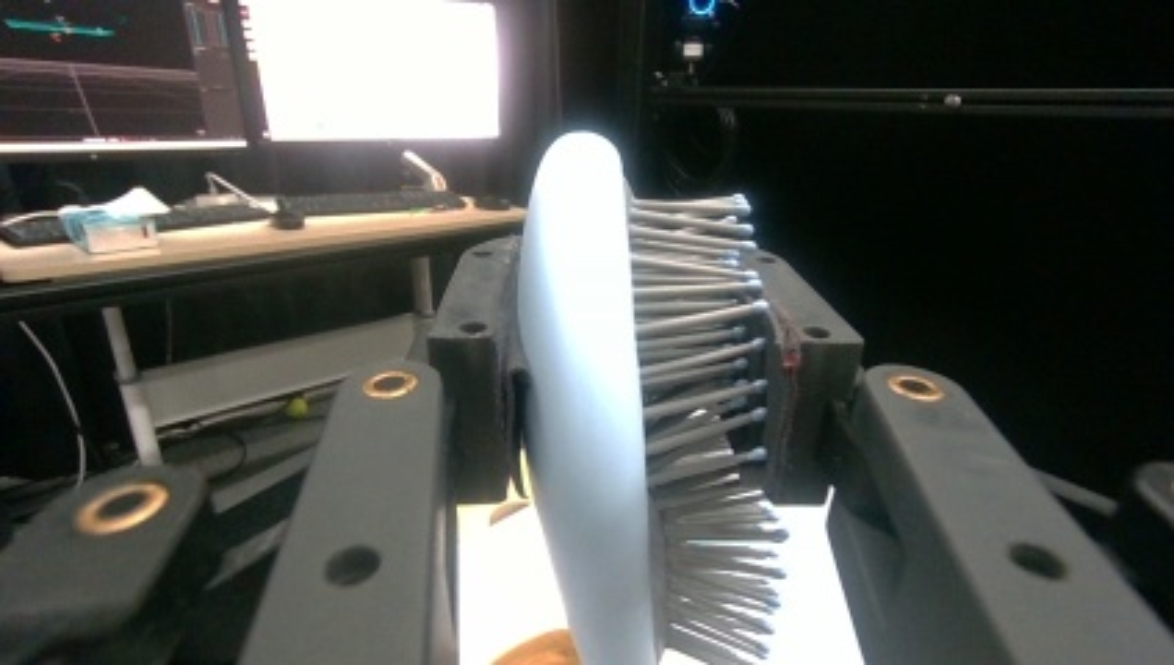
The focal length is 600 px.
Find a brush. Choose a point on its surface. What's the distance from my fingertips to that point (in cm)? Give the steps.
Where the fingertips would meet: pixel (614, 306), depth: about 10.8 cm
Brush: pixel (624, 339), depth: about 8.4 cm
Forward = object depth - fingertip depth = 8.4 - 10.8 = -2.4 cm
Right of the fingertips: about 0.0 cm
Down from the fingertips: about 0.6 cm
Total distance = sqrt(forward^2 + right^2 + down^2) = sqrt((-2.4)^2 + 0.0^2 + 0.6^2) = 2.5 cm
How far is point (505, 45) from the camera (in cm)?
165.9
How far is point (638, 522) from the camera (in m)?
0.083
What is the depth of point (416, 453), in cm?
6.7
